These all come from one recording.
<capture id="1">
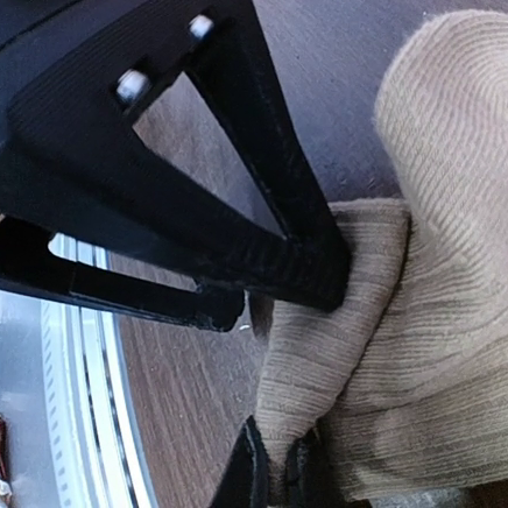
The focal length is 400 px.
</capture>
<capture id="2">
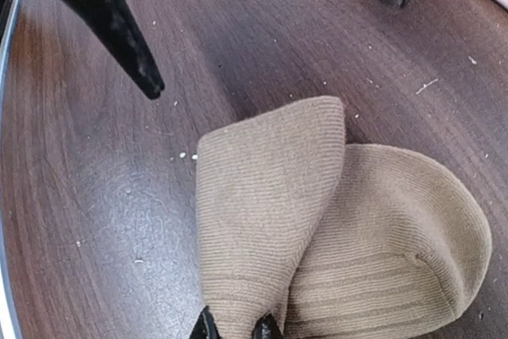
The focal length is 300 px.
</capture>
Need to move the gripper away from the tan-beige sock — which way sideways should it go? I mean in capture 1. Left.
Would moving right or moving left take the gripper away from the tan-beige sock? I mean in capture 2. Left.
